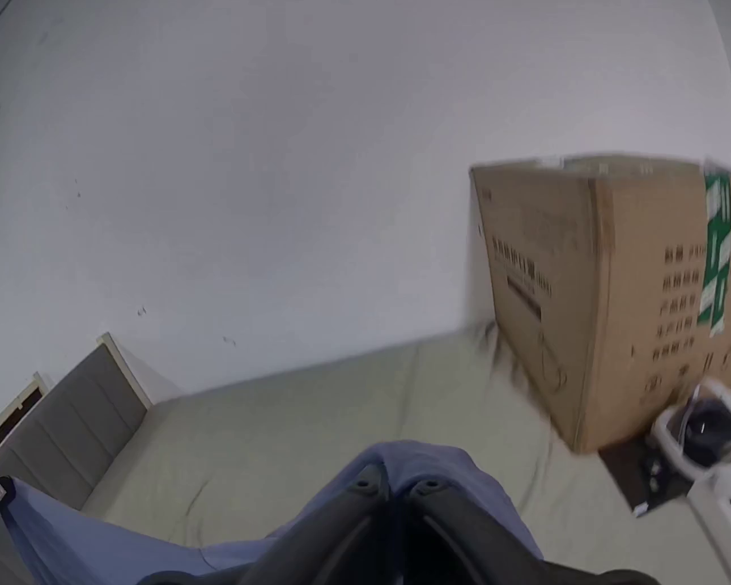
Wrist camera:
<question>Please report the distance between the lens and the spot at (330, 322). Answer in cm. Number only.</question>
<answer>108.6</answer>
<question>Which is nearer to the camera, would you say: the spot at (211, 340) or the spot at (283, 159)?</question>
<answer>spot at (283, 159)</answer>
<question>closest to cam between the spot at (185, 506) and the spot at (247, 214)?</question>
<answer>spot at (185, 506)</answer>
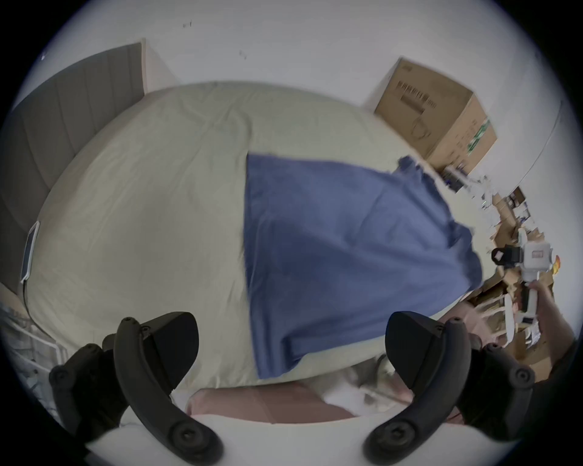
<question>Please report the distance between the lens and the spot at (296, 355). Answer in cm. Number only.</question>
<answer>15.8</answer>
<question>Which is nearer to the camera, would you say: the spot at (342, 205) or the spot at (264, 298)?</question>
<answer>spot at (264, 298)</answer>
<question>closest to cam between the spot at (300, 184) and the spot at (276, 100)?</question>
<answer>spot at (300, 184)</answer>
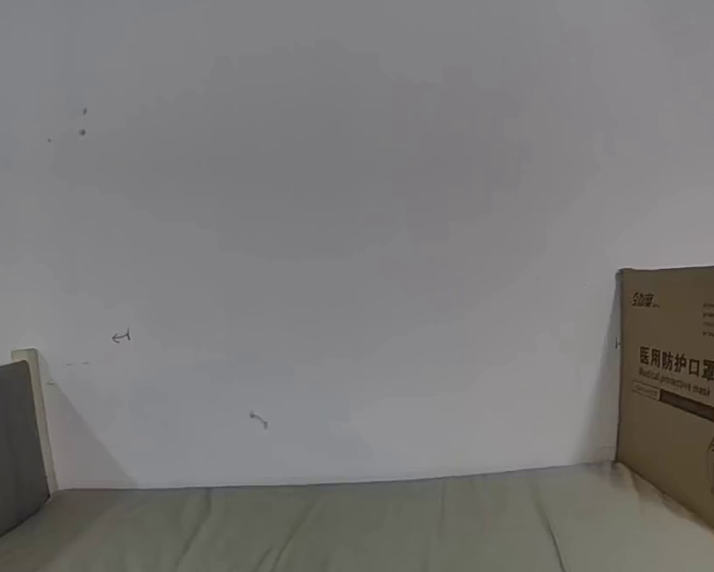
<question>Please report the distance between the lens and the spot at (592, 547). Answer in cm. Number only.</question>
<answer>72.4</answer>
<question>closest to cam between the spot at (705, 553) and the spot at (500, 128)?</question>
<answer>spot at (705, 553)</answer>
